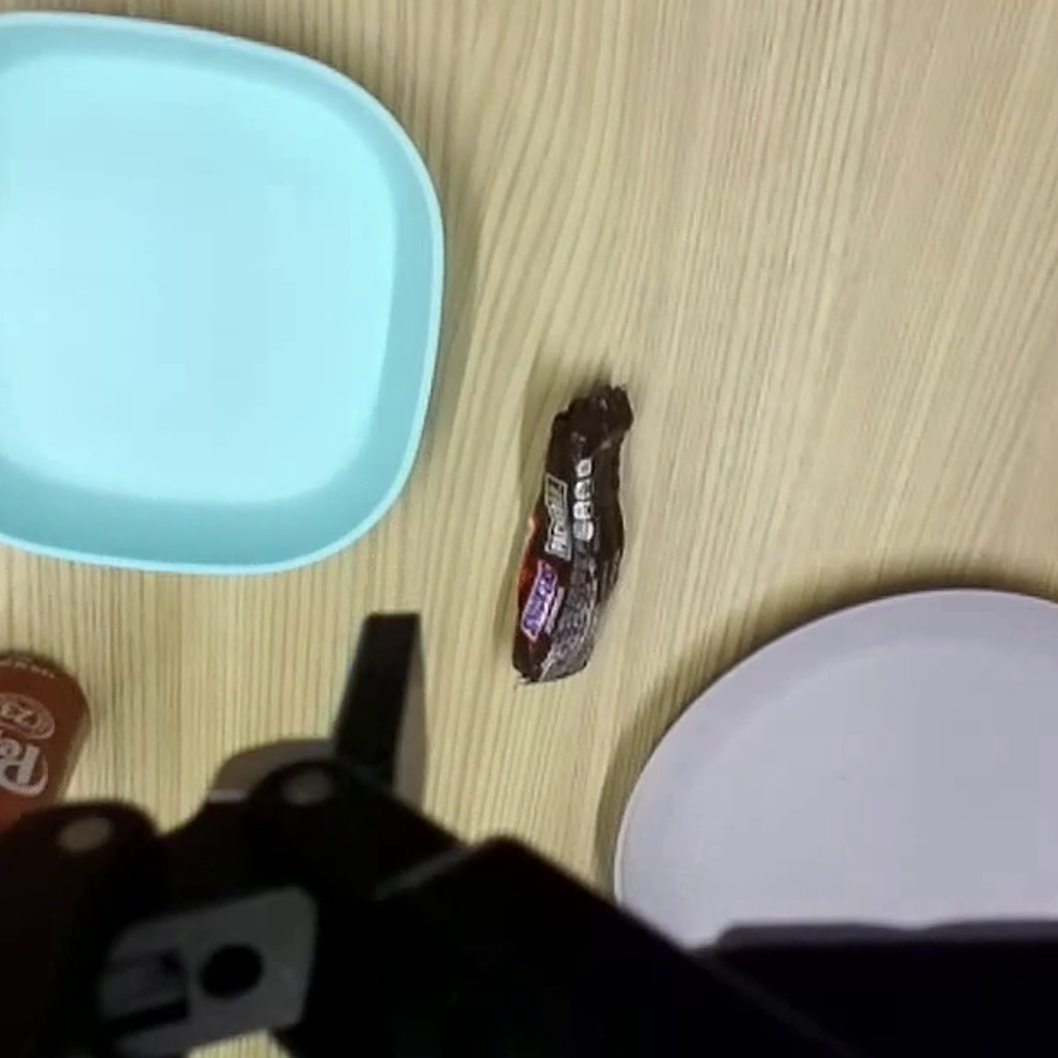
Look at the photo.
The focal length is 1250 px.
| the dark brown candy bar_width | 3.6 cm. |
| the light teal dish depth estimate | 43.3 cm. |
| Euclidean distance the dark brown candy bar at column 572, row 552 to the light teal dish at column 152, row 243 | 18.6 cm. |
